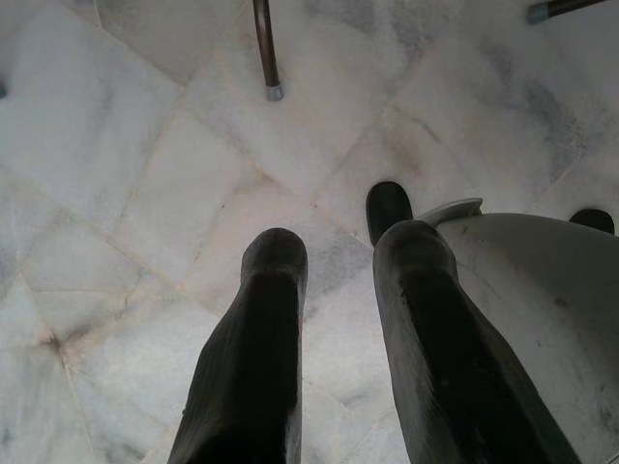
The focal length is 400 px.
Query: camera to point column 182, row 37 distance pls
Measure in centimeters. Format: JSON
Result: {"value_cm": 59.7}
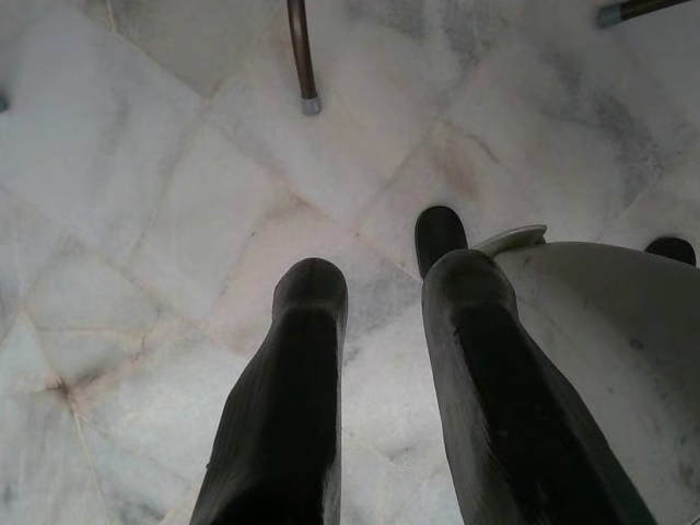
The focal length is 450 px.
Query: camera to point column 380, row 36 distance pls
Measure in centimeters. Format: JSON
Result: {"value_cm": 58.1}
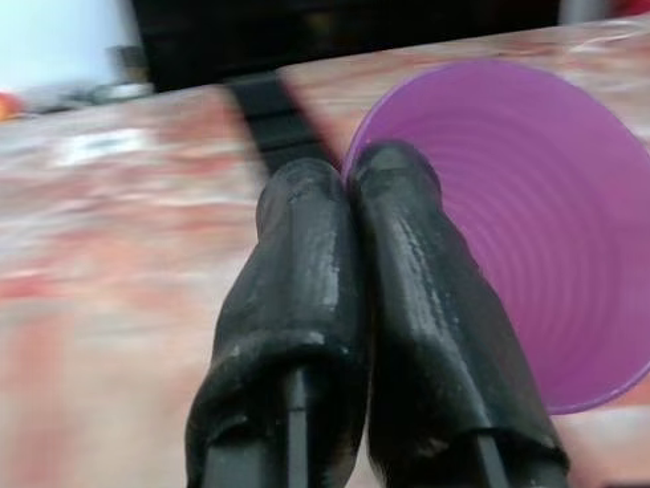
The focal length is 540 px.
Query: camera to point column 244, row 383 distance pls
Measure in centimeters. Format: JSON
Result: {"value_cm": 7.3}
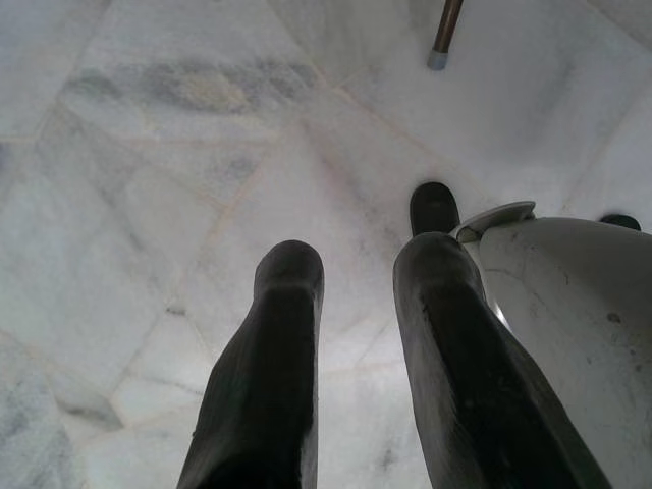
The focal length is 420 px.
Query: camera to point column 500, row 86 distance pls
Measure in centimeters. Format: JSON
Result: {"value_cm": 58.3}
